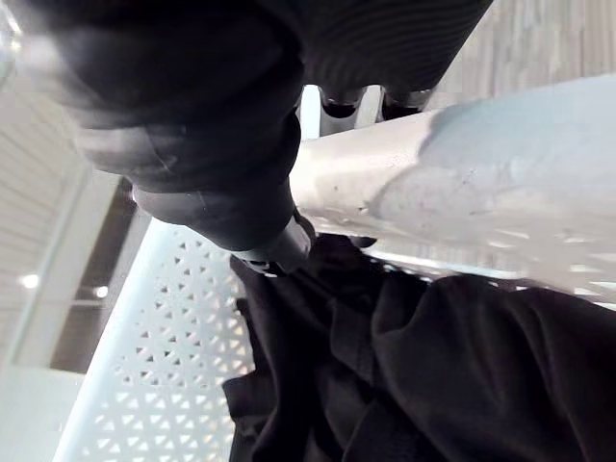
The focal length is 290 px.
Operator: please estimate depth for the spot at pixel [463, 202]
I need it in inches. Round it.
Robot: The spot at pixel [463, 202] sits about 3 inches away.
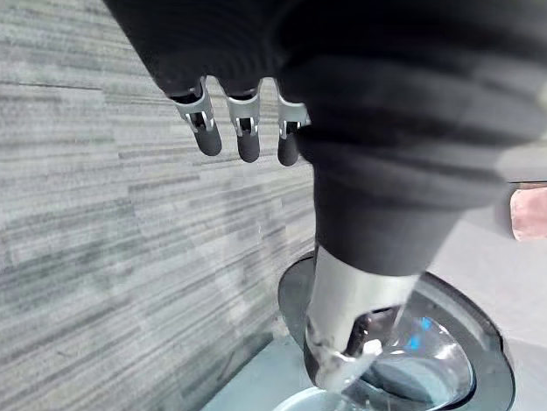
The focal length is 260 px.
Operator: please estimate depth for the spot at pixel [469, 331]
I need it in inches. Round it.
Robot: The spot at pixel [469, 331] sits about 13 inches away.
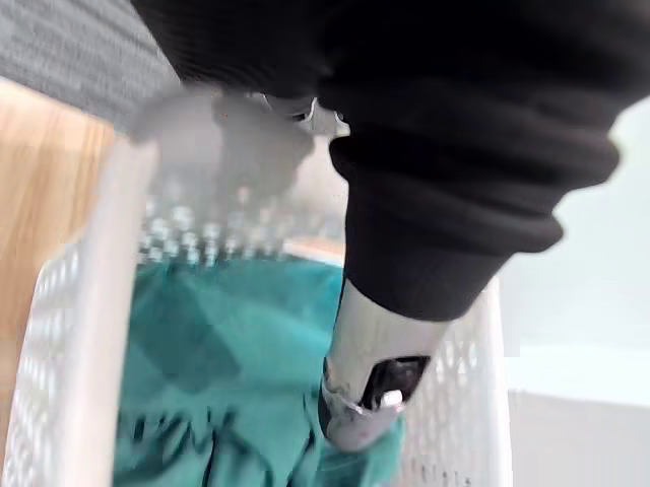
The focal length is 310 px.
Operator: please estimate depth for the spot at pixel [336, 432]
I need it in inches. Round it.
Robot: The spot at pixel [336, 432] sits about 4 inches away.
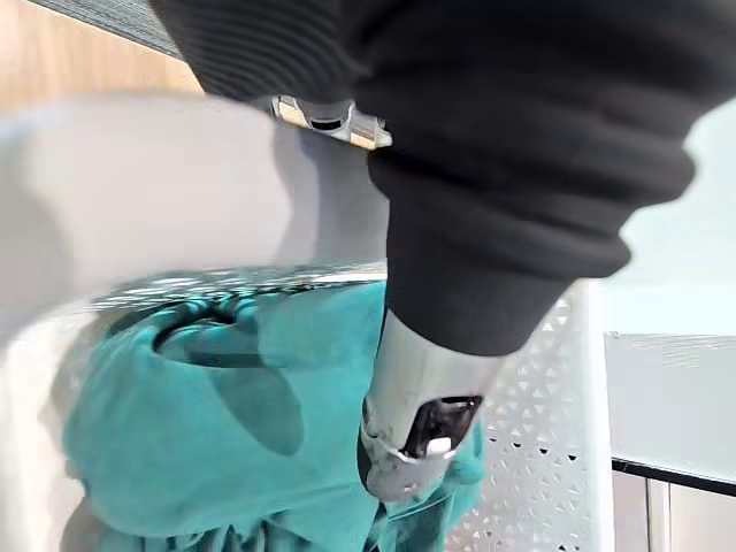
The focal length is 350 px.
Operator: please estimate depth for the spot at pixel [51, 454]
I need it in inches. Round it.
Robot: The spot at pixel [51, 454] sits about 4 inches away.
